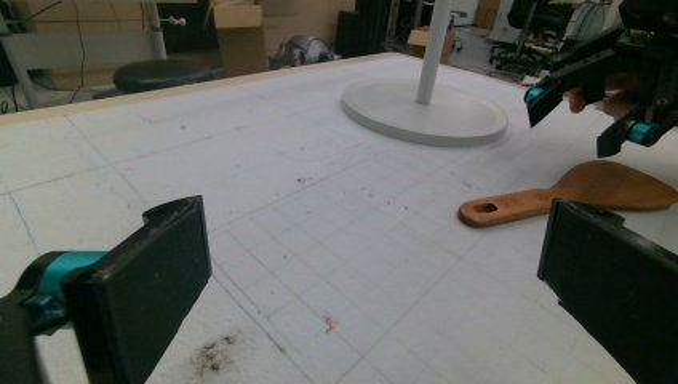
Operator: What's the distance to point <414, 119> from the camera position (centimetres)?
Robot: Close to 40.1 cm.
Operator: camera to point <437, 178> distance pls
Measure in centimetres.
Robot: It's 31.3 cm away.
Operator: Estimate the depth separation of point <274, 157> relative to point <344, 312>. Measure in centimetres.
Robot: Roughly 13.5 cm.
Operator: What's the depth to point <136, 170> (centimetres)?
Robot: I'd estimate 28.2 cm.
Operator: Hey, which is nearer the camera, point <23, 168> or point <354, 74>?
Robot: Should be point <23, 168>.
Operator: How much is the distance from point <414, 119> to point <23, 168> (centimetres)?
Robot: Somewhere around 36.6 cm.
